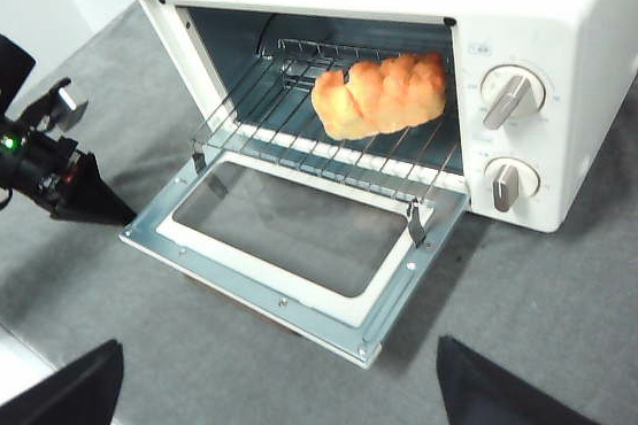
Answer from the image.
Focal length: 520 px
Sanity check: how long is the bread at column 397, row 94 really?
around 10.3 centimetres
